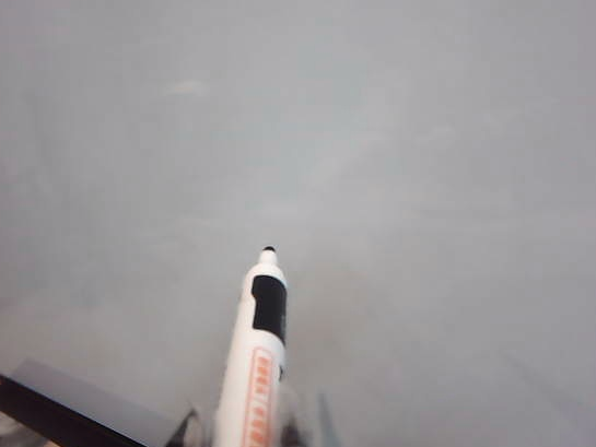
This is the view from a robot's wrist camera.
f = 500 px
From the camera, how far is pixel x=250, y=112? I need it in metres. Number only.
0.275
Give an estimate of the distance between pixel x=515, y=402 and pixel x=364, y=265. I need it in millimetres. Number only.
95
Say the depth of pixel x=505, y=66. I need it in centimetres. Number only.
20.1
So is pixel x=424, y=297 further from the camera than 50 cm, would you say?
No
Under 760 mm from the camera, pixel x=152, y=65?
Yes
